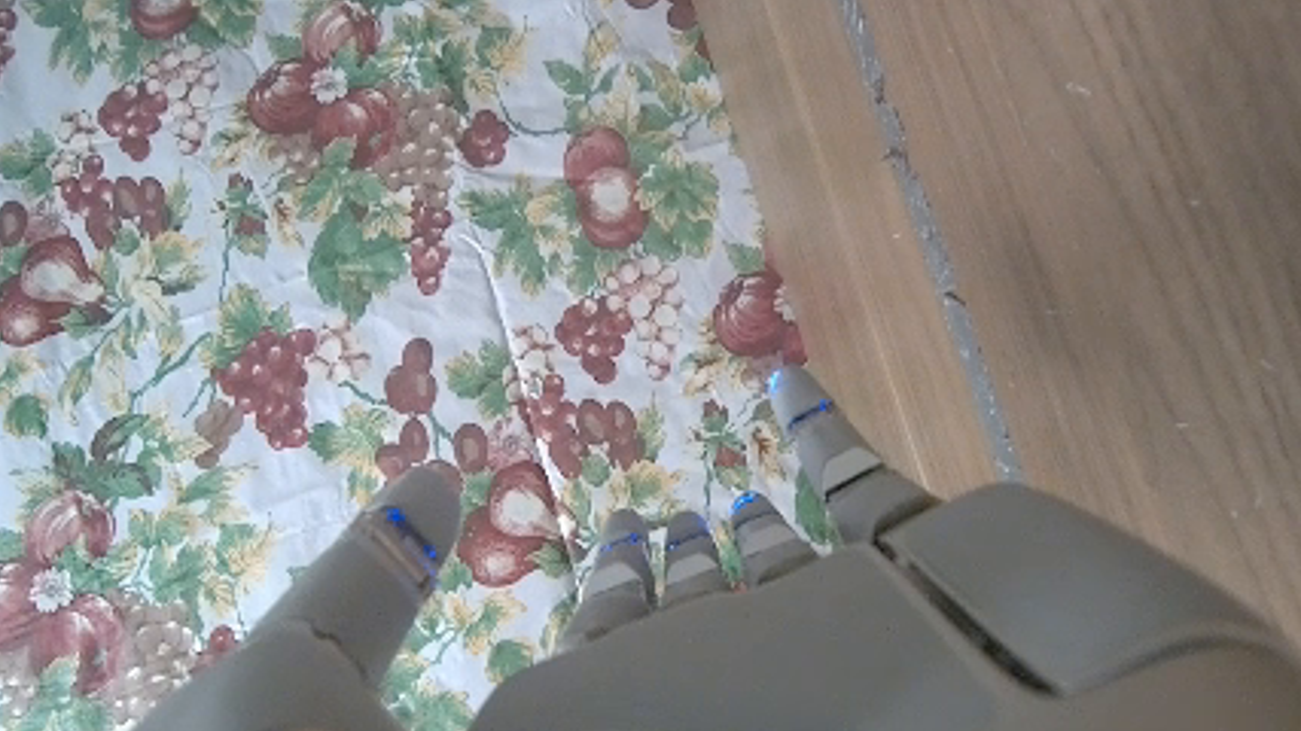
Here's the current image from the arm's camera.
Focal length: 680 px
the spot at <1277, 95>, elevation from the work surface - 0.0 inches
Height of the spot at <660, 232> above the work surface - 3.1 inches
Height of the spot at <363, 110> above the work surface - 11.0 inches
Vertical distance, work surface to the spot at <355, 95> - 11.2 inches
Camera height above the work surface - 4.9 inches
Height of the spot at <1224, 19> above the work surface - 0.0 inches
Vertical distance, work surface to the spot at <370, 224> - 11.7 inches
